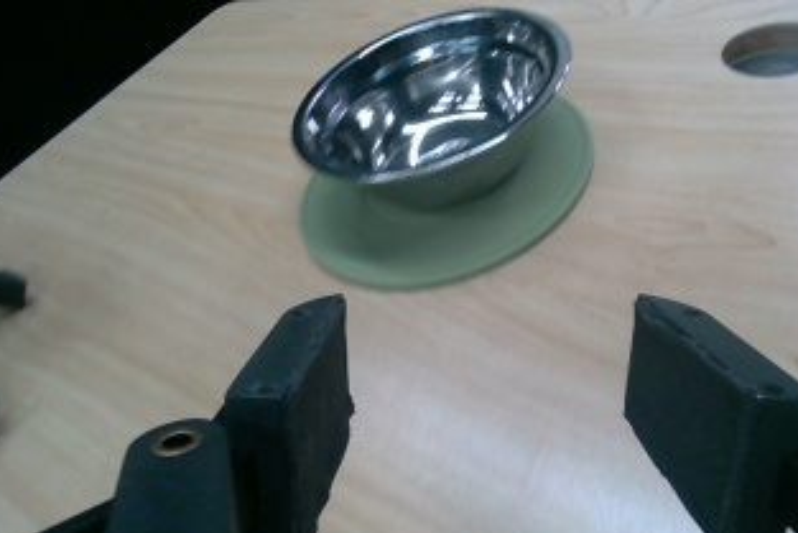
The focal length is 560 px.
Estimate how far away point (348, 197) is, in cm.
30.6
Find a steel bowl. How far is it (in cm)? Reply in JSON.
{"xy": [416, 116], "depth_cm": 31.8}
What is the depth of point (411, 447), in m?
0.204
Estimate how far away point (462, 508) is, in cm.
18.4
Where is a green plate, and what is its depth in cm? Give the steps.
Position in the image: (391, 246)
Opposite edges: (308, 252), (593, 162)
Span in the image = sqrt((593 - 308)^2 + (252 - 162)^2) = 299 px
Actual span ≈ 14.8 cm
Depth = focal length * actual span / span in the image = 560 * 14.8 / 299 = 27.7 cm
